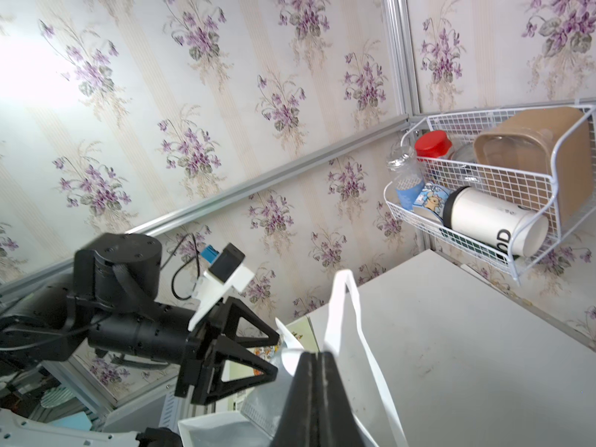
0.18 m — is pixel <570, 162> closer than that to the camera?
Nope.

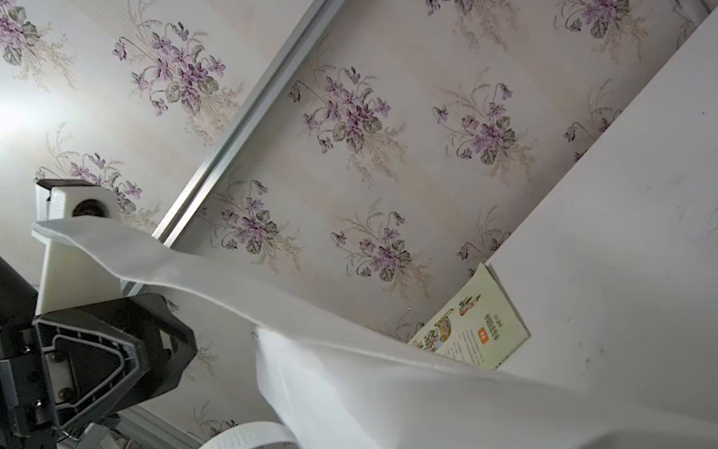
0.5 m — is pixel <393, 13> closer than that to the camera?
Nope.

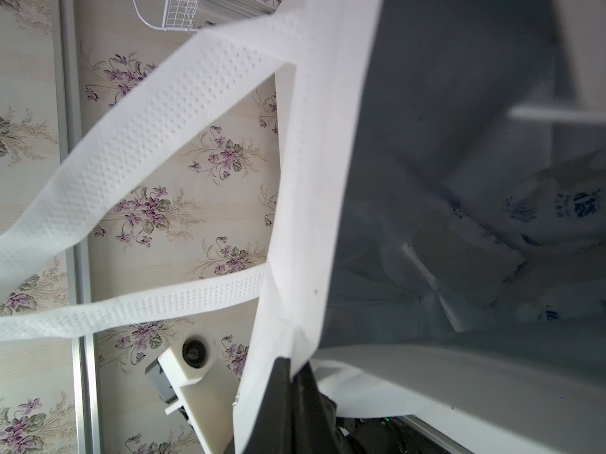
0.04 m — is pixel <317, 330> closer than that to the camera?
Nope.

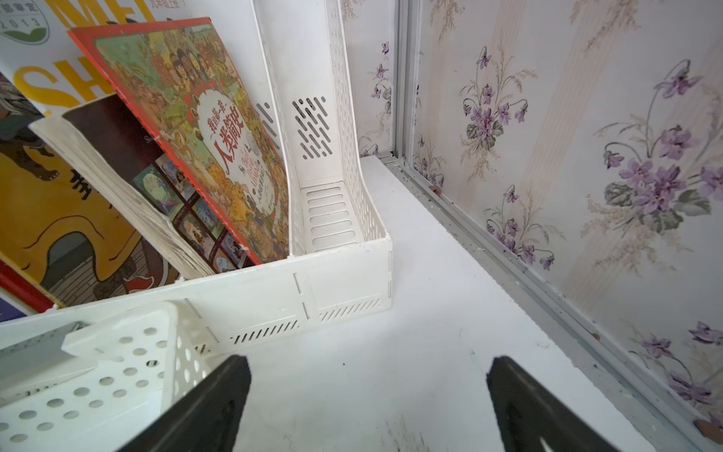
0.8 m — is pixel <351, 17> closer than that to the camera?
Yep.

